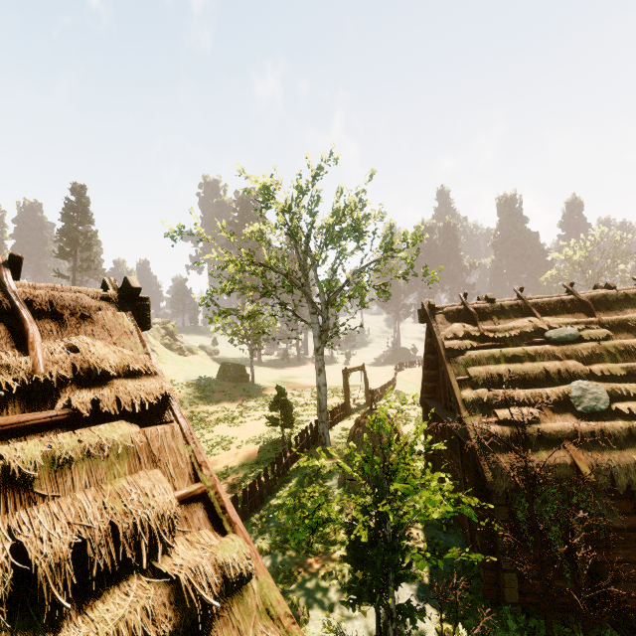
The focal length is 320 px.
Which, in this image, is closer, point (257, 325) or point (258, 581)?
point (258, 581)

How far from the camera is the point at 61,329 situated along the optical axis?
401 cm

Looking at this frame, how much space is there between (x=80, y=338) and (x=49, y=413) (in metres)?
1.21

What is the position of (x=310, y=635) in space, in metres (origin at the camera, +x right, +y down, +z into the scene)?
(-0.18, 7.46, 7.48)

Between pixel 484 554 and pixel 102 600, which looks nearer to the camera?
pixel 102 600

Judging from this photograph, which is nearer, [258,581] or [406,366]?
[258,581]

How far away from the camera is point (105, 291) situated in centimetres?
501

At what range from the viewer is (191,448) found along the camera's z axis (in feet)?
12.0

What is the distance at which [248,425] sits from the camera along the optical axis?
78.9 feet

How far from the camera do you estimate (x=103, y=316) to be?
453 centimetres

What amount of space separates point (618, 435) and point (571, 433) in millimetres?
1009

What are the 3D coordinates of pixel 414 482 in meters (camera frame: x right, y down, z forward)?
(1.84, 3.13, 6.05)

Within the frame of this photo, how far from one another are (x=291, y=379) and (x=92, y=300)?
46697 millimetres

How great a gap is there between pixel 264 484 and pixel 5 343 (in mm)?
12808

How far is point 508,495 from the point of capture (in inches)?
312

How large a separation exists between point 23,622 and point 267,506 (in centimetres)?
1305

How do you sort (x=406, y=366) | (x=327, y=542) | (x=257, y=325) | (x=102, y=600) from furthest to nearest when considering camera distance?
(x=406, y=366)
(x=257, y=325)
(x=327, y=542)
(x=102, y=600)

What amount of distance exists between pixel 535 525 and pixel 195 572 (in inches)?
273

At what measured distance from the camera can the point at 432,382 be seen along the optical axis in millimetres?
14617

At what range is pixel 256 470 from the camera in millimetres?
17125

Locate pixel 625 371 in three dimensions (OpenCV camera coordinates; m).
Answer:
(8.62, 1.49, 8.91)

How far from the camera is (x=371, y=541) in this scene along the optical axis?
7254 millimetres

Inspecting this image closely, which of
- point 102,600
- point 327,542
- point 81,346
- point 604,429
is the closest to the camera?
point 102,600
